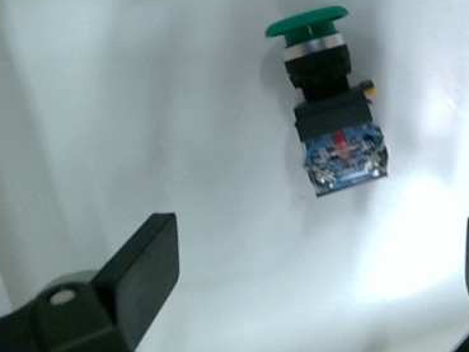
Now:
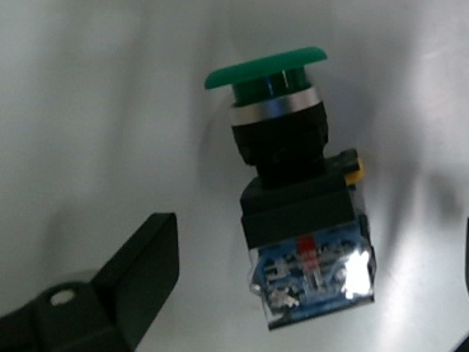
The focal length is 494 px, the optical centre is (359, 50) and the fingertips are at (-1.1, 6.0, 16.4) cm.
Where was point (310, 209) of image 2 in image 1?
[341, 114]
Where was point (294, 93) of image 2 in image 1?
[327, 36]
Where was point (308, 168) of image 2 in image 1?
[338, 86]
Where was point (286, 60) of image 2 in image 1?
[320, 15]
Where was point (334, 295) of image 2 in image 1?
[361, 172]
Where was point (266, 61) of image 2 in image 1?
[305, 16]
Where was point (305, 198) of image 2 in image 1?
[337, 107]
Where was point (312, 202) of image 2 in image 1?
[342, 109]
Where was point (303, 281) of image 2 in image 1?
[338, 163]
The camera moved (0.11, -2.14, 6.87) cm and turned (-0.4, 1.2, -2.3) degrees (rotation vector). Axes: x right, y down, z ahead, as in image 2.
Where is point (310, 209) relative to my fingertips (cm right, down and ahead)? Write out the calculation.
In image 1: (341, 114)
Lens distortion: small
With the camera's turn undone = (341, 114) rotated by (0.4, -1.2, 2.3) degrees = (328, 110)
Shift in y = 110 - 209 = -99 px
Pixels from centre = 110 - 50 = 60 px
Depth = (focal length × move down - pixels from centre × move ahead) / shift = (494 × (-2.14) - 60 × 6.87) / (-99) = (-1057.16 - 412.2) / (-99) = -1469.36 / (-99) = 14.8 cm
Right of the camera = (x - centre x) × depth / focal length = (310 - 359) × 14.8 / 494 = -1.5 cm
Down from the camera = (y - centre y) × depth / focal length = (209 - 50) × 14.8 / 494 = 4.8 cm
From the fingertips = (right, down, depth) - fingertips = (-1.5, 4.8, 14.8) - (-1.1, 6.0, 16.4) = (-0.4, -1.2, -1.6) cm
Between the fingers? maybe
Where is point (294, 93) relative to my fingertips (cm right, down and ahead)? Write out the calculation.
In image 1: (327, 36)
Lens distortion: small
With the camera's turn undone = (327, 36) rotated by (0.4, -1.2, 2.3) degrees = (317, 31)
Shift in y = 31 - 93 = -62 px
Pixels from centre = 31 - 50 = -19 px
Depth = (focal length × move down - pixels from centre × move ahead) / shift = (494 × (-2.14) - (-19) × 6.87) / (-62) = (-1057.16 - (-130.53)) / (-62) = -926.63 / (-62) = 14.9 cm
Right of the camera = (x - centre x) × depth / focal length = (294 - 359) × 14.9 / 494 = -2.0 cm
Down from the camera = (y - centre y) × depth / focal length = (93 - 50) × 14.9 / 494 = 1.3 cm
From the fingertips = (right, down, depth) - fingertips = (-2.0, 1.3, 14.9) - (-1.1, 6.0, 16.4) = (-0.9, -4.7, -1.5) cm
Between the fingers? no
